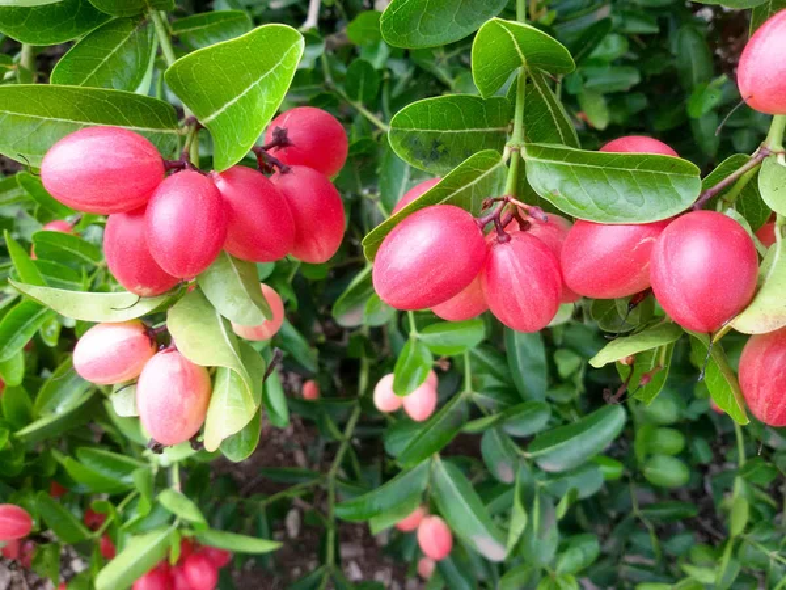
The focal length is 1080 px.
For this image, determine the depth of the ripe red fruit at 102,169.
[A] 51.7 centimetres
[B] 18.7 centimetres
[C] 26.2 centimetres
[D] 36.8 centimetres
B
Depth estimate for the cluster of pink fruit at 201,201, please.
[A] 26.9 centimetres
[B] 13.2 centimetres
[C] 18.8 centimetres
[D] 38.4 centimetres
C
What's the straight distance from the ripe red fruit at 102,169 over to the glossy green leaf at 237,87?
[A] 2.8 centimetres
[B] 1.7 centimetres
A
Find the depth of the glossy green leaf at 237,87.
[A] 19.4 centimetres
[B] 12.5 centimetres
A
Camera-to-green leaf at 612,184 range?
[A] 10.6 centimetres
[B] 35.3 centimetres
[C] 64.5 centimetres
[D] 19.4 centimetres
D
